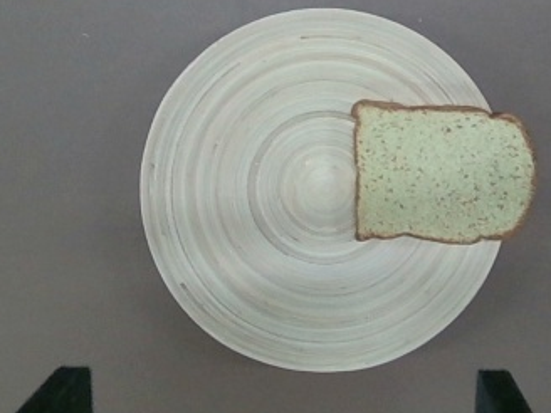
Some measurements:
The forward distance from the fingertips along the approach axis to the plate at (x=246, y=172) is 39 cm.
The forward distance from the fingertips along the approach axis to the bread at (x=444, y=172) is 35 cm.
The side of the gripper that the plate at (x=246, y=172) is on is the left.
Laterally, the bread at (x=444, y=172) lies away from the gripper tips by 10 cm to the right.
